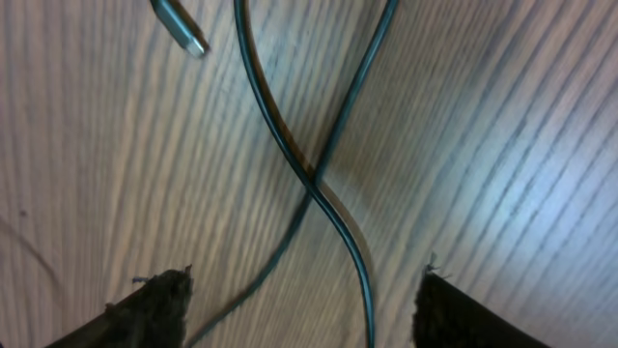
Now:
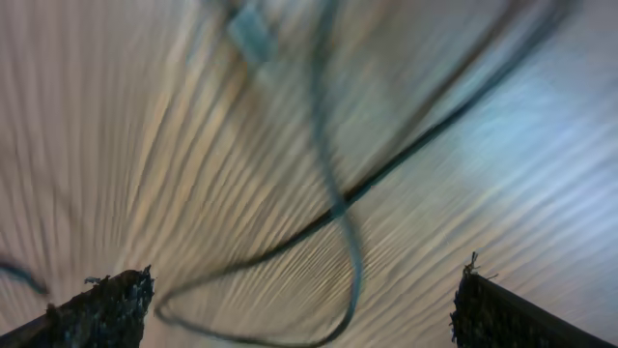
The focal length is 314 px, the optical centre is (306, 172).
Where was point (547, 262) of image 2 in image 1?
[527, 253]
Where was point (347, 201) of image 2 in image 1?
[298, 219]
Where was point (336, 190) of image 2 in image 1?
[285, 209]
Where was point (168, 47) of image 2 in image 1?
[124, 104]
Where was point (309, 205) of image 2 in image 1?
[265, 231]
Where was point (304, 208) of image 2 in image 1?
[262, 235]
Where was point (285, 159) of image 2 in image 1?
[232, 184]
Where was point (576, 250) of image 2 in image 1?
[548, 232]
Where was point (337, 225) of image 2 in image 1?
[298, 249]
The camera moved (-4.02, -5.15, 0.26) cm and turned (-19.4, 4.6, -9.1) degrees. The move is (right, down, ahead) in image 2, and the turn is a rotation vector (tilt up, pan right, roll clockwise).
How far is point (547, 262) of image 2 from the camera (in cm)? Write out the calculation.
Match in image 1: (527, 253)
Lens distortion: small
Corrected for the turn = (527, 253) rotated by (19.4, -4.6, 9.1) degrees = (477, 173)
Shift in y = 173 − 262 = -89 px
Pixels from centre = 173 − 172 = 1 px
Depth = (focal length × move down − pixels from centre × move ahead) ÷ shift = (314 × (-5.15) − 1 × 0.26) ÷ (-89) = (-1617.1 − 0.26) ÷ (-89) = -1617.36 ÷ (-89) = 18.2 cm
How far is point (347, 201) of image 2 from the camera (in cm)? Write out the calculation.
Match in image 1: (298, 219)
Lens distortion: small
Corrected for the turn = (298, 219) rotated by (19.4, -4.6, 9.1) degrees = (273, 108)
Shift in y = 108 − 201 = -93 px
Pixels from centre = 108 − 172 = -64 px
Depth = (focal length × move down − pixels from centre × move ahead) ÷ shift = (314 × (-5.15) − (-64) × 0.26) ÷ (-93) = (-1617.1 − (-16.64)) ÷ (-93) = -1600.46 ÷ (-93) = 17.2 cm
